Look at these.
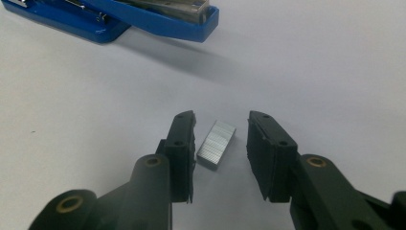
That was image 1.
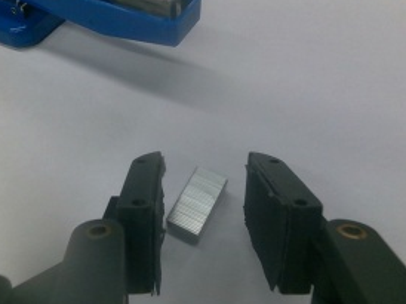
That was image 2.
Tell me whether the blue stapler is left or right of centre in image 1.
Left.
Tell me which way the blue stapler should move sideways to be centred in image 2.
Right.
